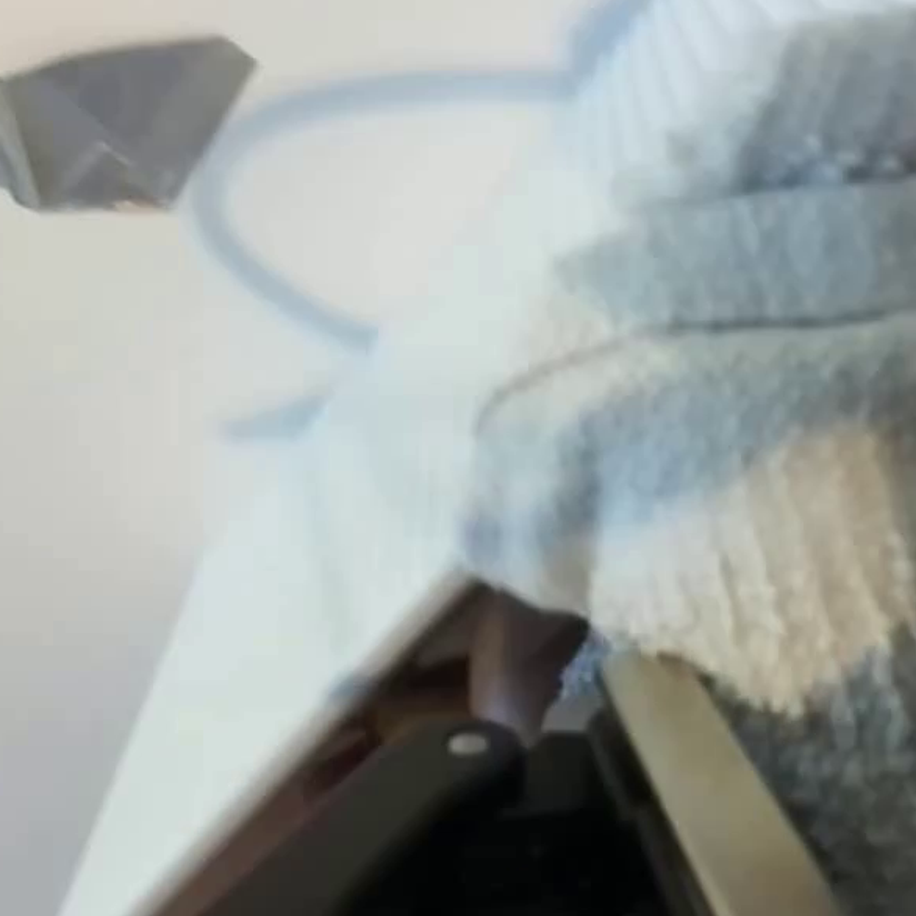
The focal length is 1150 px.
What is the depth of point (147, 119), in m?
0.286
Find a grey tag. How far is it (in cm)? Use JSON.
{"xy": [111, 122], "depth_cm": 28.6}
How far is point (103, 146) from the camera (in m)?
0.289
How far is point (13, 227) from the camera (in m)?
0.302
